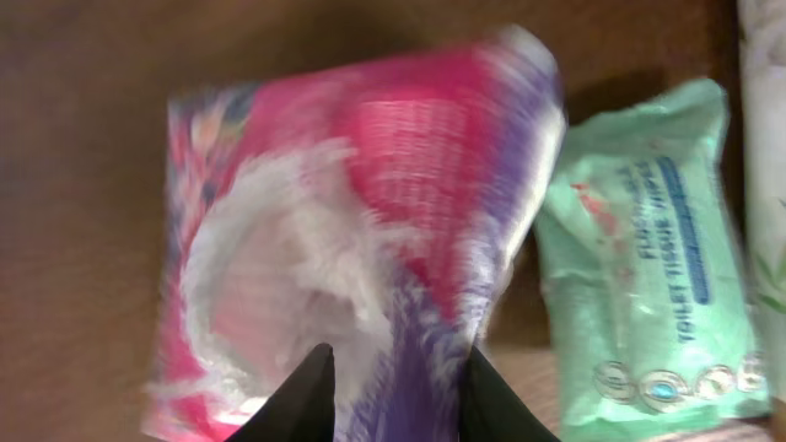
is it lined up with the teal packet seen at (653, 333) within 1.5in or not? no
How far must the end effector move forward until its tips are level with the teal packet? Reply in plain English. Looks like 1.2in.
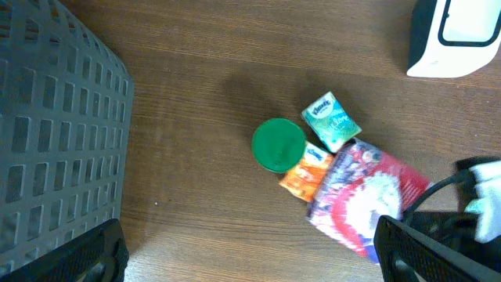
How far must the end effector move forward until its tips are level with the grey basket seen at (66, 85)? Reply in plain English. Looks like 6.6in.
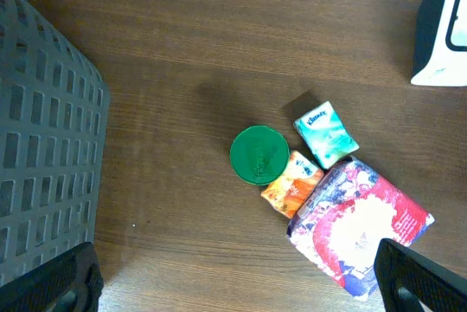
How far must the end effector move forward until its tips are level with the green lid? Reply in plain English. Looks like 8.3in.
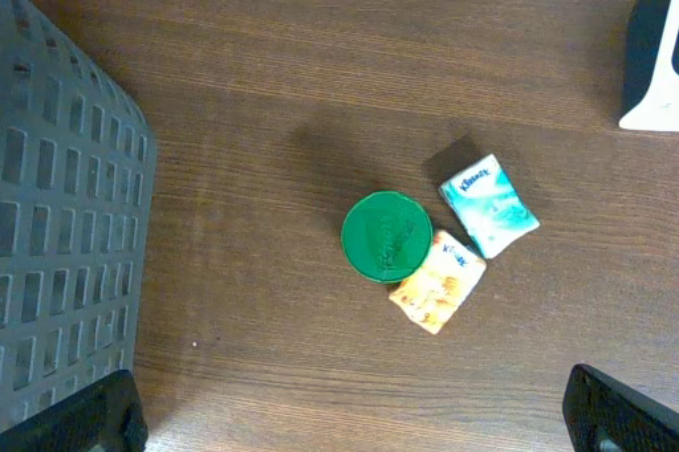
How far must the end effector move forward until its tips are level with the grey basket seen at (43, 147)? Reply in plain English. Looks like 6.5in.
